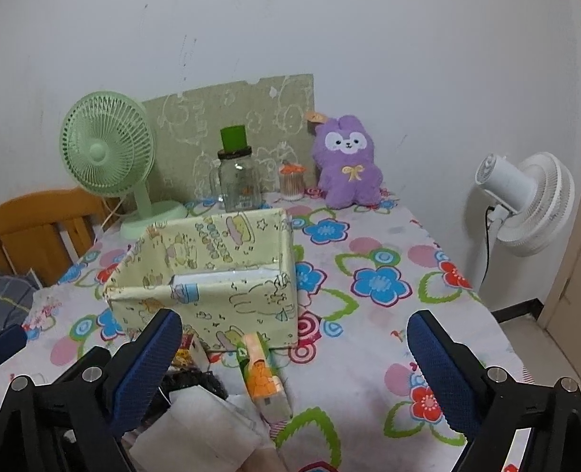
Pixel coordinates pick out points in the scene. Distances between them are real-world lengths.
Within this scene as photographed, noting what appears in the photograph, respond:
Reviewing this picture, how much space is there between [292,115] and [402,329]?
533 millimetres

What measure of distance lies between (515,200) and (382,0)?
582 millimetres

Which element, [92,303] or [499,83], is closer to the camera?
[92,303]

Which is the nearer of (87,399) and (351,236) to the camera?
(87,399)

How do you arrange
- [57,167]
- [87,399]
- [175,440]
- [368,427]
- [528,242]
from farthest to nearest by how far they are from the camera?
[57,167]
[528,242]
[368,427]
[175,440]
[87,399]

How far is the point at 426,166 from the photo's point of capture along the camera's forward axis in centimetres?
70.6

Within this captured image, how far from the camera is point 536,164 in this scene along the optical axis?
542 mm

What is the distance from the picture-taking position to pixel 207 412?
0.180m

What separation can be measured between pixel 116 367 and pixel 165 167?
712mm

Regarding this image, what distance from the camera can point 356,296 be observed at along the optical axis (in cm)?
35.4

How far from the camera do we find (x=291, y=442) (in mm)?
200

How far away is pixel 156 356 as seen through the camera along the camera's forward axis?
0.085 metres

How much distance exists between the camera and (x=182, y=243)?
0.389 m

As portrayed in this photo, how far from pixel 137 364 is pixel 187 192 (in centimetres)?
70.5

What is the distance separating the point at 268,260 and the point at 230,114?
0.415m

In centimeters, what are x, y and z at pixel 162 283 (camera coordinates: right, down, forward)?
(-17.7, 6.6, 37.4)

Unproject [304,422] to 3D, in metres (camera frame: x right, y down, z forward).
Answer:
(0.012, 0.162, 0.217)

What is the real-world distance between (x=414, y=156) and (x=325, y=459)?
706mm

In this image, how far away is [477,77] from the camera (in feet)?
1.917

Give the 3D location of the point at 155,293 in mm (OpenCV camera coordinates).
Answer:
(-125, 53, 247)

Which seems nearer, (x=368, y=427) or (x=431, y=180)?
(x=368, y=427)

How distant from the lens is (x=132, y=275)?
12.22 inches

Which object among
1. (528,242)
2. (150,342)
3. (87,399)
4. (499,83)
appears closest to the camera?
(87,399)
